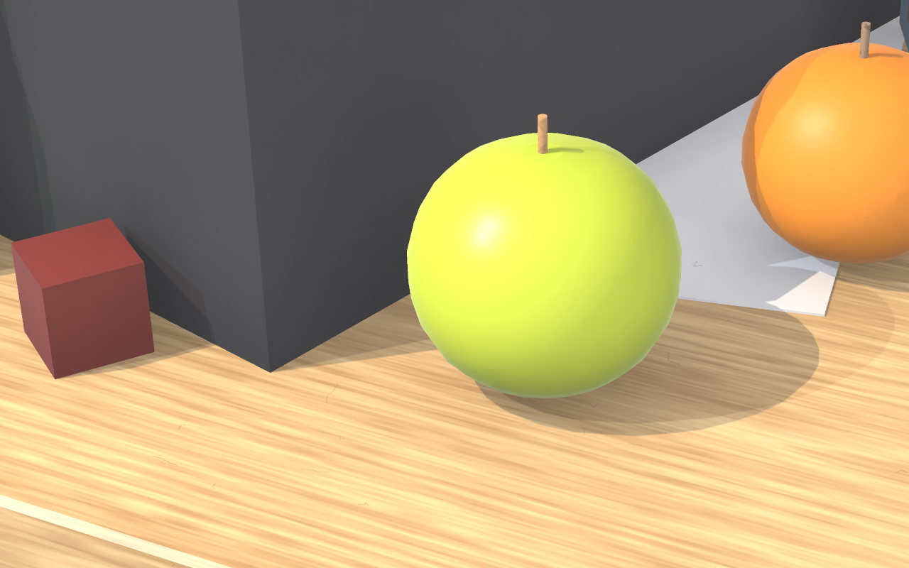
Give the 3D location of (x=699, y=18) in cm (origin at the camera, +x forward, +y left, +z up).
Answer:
(69.4, -7.8, 8.5)

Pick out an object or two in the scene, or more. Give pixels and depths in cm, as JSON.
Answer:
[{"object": "cube", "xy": [83, 297], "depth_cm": 58.9}]

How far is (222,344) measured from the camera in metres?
0.607

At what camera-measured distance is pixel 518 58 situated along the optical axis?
0.631 meters

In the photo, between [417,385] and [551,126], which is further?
[551,126]

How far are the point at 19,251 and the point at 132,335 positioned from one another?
39 millimetres

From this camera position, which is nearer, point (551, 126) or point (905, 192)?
point (905, 192)

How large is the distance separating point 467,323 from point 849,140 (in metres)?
0.126

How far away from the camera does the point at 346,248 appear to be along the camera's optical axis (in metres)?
0.602

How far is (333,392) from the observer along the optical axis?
0.586m

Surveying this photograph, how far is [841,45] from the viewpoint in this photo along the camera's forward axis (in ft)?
2.050

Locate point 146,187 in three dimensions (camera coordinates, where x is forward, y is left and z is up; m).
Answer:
(0.602, 0.085, 0.027)

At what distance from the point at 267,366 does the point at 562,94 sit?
0.423ft

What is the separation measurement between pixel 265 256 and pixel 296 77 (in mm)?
49

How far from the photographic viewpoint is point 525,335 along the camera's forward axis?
1.788 ft

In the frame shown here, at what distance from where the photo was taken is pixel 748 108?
72.7 cm

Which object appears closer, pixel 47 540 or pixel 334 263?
pixel 47 540

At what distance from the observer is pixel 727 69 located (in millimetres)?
716
